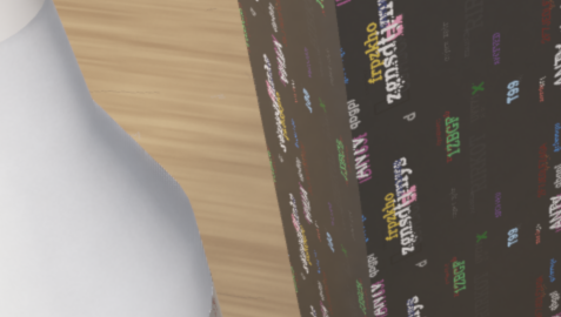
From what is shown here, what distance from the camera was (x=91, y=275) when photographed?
0.936 ft

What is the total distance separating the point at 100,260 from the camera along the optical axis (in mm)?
285

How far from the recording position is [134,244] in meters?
0.290

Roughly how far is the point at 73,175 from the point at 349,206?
6.5 cm

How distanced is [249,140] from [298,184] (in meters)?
0.173

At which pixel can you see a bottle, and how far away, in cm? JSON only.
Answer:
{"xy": [49, 199], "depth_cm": 27.5}

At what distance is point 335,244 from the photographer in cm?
33.5

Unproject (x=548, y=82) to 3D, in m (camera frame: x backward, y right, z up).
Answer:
(-0.299, 0.059, 0.017)

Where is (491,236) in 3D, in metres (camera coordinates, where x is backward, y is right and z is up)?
(-0.328, 0.051, -0.019)

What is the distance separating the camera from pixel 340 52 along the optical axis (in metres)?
0.263

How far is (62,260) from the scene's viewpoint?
0.924 ft

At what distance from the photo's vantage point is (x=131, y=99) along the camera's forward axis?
0.540m

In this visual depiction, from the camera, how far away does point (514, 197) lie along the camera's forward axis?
12.68 inches
